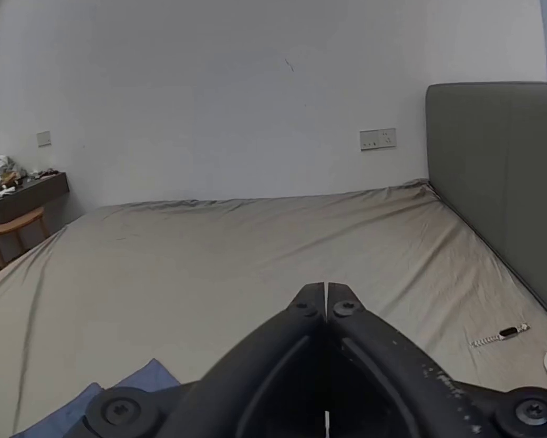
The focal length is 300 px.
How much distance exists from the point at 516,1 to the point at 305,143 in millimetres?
1084

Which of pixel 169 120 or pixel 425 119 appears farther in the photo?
pixel 169 120

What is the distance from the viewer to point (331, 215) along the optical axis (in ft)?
4.035

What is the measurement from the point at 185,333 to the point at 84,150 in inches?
60.58

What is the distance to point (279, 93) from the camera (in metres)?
1.322

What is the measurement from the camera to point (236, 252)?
3.506ft

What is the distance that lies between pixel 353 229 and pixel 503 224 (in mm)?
538

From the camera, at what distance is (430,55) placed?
3.614 ft

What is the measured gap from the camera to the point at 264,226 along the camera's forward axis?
124.0 cm

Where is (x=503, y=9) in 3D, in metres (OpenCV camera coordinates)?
(0.601, -0.539, 0.482)

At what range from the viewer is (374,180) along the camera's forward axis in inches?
55.38

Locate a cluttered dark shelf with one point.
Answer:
[13,200]

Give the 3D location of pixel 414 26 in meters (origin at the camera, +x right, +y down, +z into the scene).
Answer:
(0.635, -0.879, 1.062)

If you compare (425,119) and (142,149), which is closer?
(425,119)

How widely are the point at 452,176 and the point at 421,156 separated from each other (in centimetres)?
35.6

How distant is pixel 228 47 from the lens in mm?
1276

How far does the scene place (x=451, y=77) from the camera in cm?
93.8
